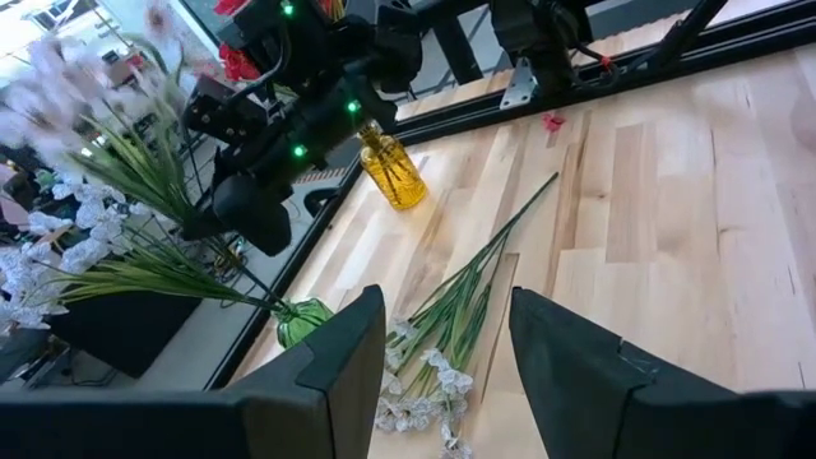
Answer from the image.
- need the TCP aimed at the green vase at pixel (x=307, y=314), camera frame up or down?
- Down
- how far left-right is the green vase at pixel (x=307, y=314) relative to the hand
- Left by 5.1 inches
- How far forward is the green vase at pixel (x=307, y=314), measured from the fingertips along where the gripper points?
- 12.3 inches
